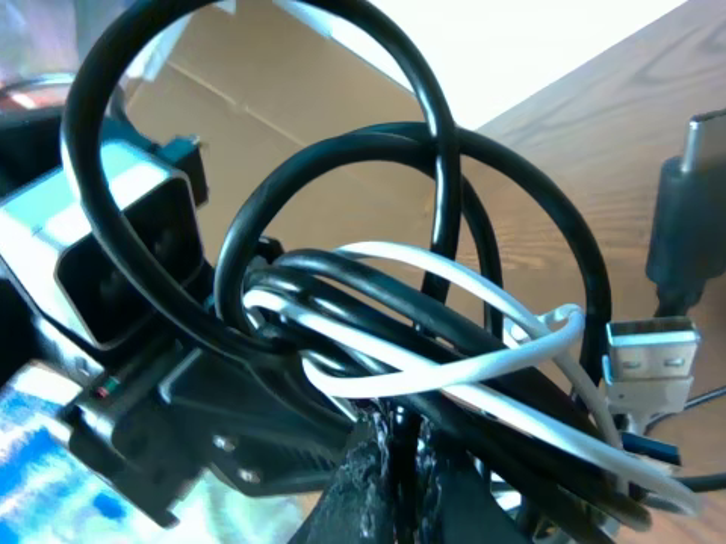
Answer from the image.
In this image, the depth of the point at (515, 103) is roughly 88.6 cm.
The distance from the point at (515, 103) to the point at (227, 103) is 54.2 cm.
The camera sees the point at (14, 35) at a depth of 86.6 cm.
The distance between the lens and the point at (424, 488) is 6.7 cm.
